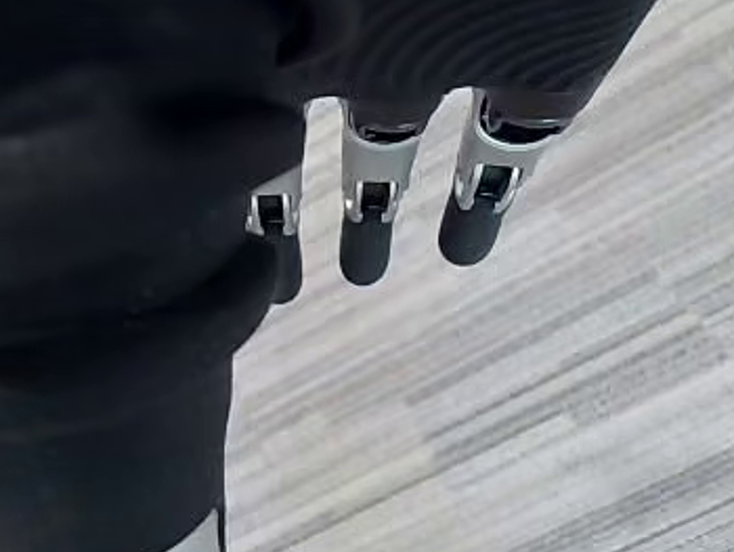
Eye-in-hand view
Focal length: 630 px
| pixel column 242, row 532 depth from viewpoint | 68.0 centimeters |
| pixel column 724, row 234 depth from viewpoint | 75.1 centimeters |
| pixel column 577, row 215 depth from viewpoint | 81.2 centimeters |
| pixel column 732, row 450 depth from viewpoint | 62.2 centimeters |
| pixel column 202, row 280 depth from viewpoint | 6.3 centimeters |
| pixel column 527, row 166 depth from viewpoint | 13.6 centimeters |
